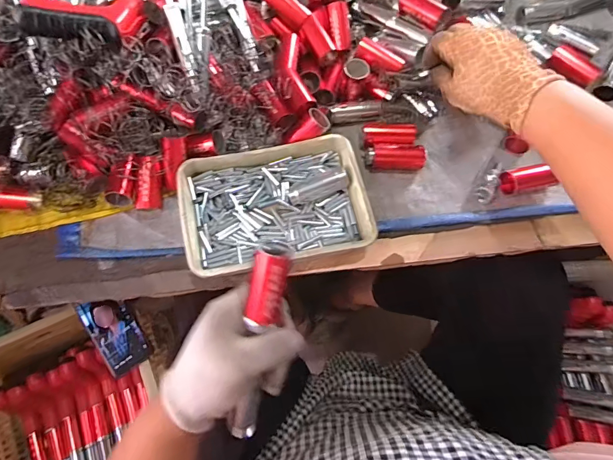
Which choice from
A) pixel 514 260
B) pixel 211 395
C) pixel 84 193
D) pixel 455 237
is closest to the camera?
pixel 211 395

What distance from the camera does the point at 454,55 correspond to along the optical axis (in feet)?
1.358

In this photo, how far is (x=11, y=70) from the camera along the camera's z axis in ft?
1.374

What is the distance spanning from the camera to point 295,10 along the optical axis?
49.9cm

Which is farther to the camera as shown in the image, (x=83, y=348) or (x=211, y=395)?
(x=83, y=348)

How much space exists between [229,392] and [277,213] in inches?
8.43

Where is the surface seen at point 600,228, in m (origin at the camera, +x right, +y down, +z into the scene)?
(0.253, -0.002, 0.366)

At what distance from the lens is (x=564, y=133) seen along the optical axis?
0.366m

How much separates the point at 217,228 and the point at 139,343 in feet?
1.118

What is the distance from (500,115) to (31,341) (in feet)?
3.128

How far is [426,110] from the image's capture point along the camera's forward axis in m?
0.515

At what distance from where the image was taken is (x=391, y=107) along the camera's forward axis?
52.1cm

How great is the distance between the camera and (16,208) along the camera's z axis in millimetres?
439

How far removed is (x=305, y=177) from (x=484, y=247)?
0.220m

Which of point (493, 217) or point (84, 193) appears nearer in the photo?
point (84, 193)

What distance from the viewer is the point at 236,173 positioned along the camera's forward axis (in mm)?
464

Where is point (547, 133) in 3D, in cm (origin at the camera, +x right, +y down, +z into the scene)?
(21.7, -8.9, 37.5)

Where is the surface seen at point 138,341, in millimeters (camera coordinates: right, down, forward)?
(-284, 186, 658)

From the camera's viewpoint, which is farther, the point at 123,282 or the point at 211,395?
the point at 123,282

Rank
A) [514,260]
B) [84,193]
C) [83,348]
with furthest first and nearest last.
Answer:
1. [83,348]
2. [514,260]
3. [84,193]

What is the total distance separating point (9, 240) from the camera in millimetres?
437

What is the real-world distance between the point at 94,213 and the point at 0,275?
0.123 meters

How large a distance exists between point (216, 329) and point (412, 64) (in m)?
0.405
